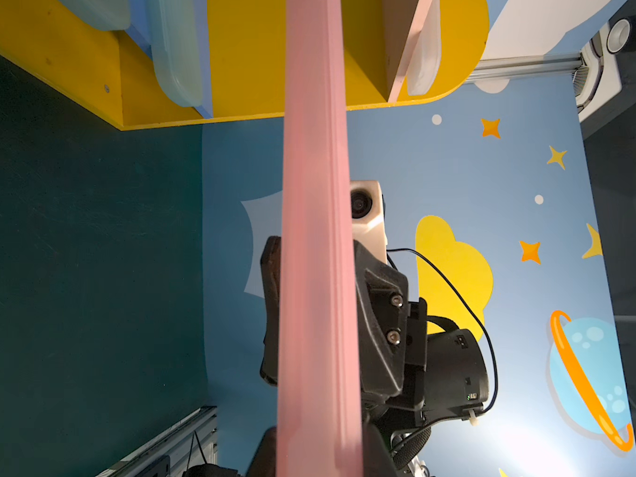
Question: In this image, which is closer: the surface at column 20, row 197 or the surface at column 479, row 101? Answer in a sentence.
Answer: I'd say the surface at column 20, row 197.

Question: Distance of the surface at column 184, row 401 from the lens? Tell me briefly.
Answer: Somewhere near 0.609 m.

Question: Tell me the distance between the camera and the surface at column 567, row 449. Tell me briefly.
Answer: Somewhere near 0.661 m.

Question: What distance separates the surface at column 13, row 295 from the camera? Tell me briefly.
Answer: 0.307 m, roughly.

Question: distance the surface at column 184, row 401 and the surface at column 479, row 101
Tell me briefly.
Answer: Roughly 0.935 m in a straight line.

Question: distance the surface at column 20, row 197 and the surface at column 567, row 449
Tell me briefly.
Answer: Just about 1.037 m.

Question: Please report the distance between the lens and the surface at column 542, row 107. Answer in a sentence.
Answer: It's roughly 0.791 m from the lens.

